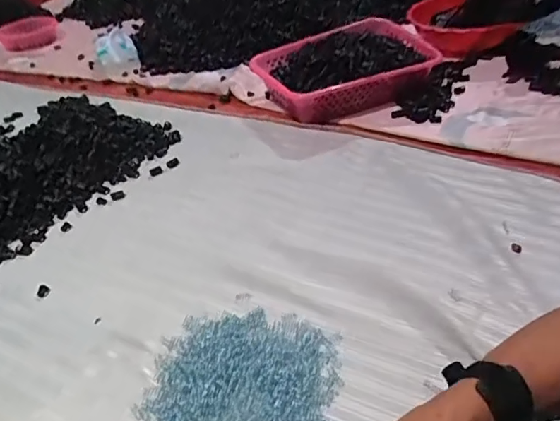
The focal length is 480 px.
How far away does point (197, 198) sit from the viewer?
71.1 centimetres

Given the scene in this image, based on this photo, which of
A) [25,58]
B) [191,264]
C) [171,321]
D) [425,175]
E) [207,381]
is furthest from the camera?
[25,58]

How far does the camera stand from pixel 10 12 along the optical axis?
1472 mm

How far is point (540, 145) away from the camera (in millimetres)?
744

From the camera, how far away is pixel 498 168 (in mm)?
701

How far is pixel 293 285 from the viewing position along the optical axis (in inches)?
21.59

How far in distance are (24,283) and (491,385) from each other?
53.2 cm

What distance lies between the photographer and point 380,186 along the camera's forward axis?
690 mm

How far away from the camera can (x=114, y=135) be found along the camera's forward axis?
2.680 feet

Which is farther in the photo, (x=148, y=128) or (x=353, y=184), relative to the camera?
(x=148, y=128)

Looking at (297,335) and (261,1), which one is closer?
(297,335)

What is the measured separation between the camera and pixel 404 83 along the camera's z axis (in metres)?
0.87

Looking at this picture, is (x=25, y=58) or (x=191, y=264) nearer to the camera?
(x=191, y=264)

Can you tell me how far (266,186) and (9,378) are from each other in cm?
39.4

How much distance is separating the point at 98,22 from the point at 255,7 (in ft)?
2.13

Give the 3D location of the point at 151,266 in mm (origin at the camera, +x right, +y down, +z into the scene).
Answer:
(-161, 71, 610)

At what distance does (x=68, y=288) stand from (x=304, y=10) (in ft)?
2.72

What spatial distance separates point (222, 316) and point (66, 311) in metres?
0.19

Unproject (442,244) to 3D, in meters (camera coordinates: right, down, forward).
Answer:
(0.196, 0.041, 0.579)

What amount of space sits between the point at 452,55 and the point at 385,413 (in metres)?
0.84

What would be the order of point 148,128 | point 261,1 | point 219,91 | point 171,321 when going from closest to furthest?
point 171,321 < point 148,128 < point 219,91 < point 261,1

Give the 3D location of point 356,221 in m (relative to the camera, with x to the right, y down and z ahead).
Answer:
(0.101, 0.015, 0.638)

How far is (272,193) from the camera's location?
2.314 ft
